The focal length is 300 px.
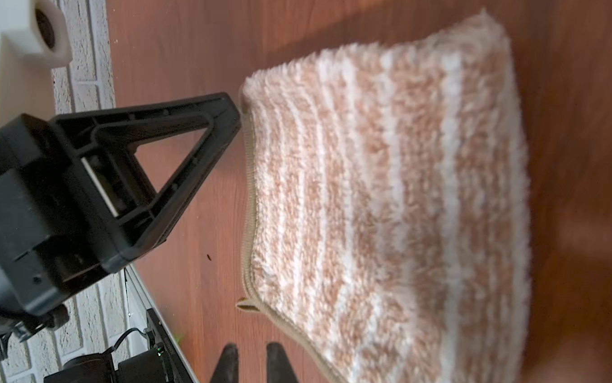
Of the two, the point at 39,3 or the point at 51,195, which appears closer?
the point at 51,195

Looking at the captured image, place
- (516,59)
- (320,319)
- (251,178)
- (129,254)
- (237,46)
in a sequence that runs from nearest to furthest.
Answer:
(516,59) < (129,254) < (320,319) < (251,178) < (237,46)

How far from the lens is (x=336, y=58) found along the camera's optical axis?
0.111 metres

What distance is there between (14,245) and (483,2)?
0.170 m

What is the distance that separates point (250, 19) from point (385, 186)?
0.131 meters

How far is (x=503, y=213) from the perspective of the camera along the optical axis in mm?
93

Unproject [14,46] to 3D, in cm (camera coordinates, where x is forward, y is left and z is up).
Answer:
(12.8, 14.3, 6.6)

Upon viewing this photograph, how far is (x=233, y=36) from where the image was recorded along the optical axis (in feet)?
0.643

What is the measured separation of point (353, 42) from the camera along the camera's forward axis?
5.06 inches

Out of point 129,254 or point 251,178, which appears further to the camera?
point 251,178

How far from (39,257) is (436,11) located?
0.159 m

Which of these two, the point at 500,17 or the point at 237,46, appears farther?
the point at 237,46

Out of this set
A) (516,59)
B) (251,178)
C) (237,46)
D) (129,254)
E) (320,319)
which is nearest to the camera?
(516,59)

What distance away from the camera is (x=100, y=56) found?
1.698 feet

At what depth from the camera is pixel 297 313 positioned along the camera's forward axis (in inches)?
6.15

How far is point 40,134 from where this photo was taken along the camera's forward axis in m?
0.108

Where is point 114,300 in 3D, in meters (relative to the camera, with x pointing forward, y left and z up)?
(0.675, 0.467, -0.247)

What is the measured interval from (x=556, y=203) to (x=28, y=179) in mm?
171

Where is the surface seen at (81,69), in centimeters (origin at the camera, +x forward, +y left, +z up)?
(50.1, 41.4, 21.0)

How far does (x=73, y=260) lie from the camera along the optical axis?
0.110 meters

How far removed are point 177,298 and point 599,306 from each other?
1.258 feet

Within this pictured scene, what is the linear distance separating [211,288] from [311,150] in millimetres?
199

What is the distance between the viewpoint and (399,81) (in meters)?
0.097
